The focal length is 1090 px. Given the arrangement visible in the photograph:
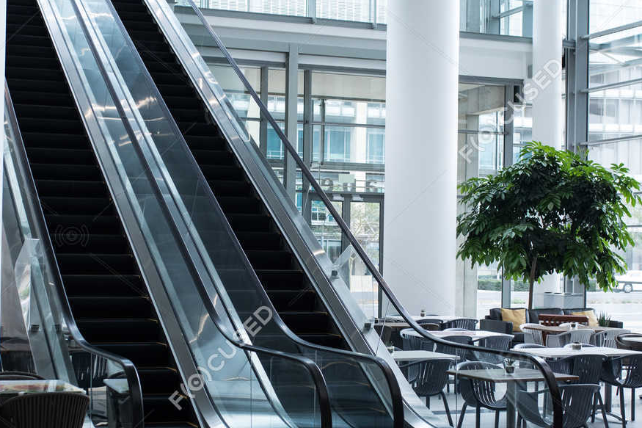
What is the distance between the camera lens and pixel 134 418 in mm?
6827

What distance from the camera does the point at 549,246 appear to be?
620 inches

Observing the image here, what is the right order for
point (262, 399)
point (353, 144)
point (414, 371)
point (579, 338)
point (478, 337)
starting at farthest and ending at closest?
point (353, 144) > point (579, 338) > point (478, 337) > point (414, 371) > point (262, 399)

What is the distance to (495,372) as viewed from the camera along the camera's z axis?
851 centimetres

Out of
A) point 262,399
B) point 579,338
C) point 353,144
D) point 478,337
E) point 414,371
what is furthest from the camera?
point 353,144

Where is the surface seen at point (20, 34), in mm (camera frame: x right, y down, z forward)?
(-4031, -2406, 14623)

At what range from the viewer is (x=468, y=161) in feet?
76.5

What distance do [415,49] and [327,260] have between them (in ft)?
16.6

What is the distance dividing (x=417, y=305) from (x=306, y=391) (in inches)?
292

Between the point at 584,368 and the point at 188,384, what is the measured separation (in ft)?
14.9

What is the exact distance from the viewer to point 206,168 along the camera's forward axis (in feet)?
40.3

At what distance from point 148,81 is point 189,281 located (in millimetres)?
3521

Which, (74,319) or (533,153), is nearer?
(74,319)

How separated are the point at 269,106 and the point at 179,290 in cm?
1206

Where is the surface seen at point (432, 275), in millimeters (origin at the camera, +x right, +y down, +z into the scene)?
(1521, 844, 14971)

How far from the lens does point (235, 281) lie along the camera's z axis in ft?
31.9

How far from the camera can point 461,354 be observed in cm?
986

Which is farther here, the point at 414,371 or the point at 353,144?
the point at 353,144

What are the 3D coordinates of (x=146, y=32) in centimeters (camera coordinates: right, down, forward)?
(-233, -241, 1459)

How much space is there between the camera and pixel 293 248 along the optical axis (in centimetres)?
1111

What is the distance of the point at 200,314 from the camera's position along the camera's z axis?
9.15 m

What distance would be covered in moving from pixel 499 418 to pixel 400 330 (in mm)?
2912
